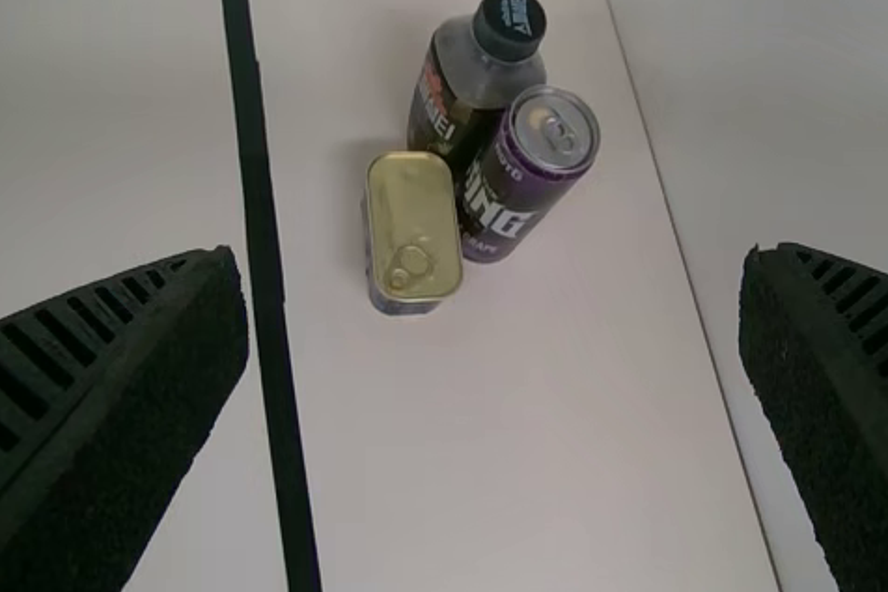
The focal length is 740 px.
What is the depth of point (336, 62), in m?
0.543
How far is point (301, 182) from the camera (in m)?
0.500
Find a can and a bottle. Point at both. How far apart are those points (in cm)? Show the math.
Can: at (541, 150), depth ~ 39.9 cm
Bottle: at (480, 62), depth ~ 42.3 cm
Offset across the image ~ 6.4 cm
Depth offset = 42.3 - 39.9 = 2.4 cm
Total distance = sqrt(offset across the image**2 + depth offset**2) = sqrt(6.4**2 + 2.4**2) = 6.8 cm
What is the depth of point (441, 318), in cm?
49.9
